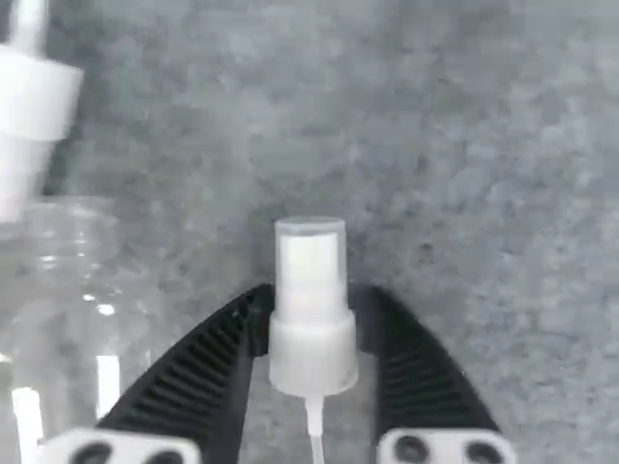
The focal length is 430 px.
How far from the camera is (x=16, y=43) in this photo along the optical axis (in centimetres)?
10.3

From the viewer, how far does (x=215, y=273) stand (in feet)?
0.419

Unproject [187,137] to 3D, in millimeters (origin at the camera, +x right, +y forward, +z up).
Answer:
(-36, 119, 26)

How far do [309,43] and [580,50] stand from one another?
0.072m

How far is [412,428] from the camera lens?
0.081 meters

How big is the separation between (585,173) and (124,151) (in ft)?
0.423

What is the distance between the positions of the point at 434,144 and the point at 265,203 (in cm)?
5.0

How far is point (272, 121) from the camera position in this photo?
11.9cm

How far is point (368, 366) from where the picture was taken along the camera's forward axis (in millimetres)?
138

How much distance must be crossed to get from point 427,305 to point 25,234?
0.115 meters

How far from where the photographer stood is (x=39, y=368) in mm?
127

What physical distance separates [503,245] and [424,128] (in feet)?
0.137

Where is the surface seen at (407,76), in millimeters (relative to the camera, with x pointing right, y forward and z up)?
(24, 117, 42)

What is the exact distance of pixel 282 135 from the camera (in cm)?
12.0

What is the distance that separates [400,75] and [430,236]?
0.045m

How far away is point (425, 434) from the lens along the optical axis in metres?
0.076

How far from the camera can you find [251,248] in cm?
12.7

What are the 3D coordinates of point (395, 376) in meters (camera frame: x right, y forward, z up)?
(0.017, 0.095, -0.031)
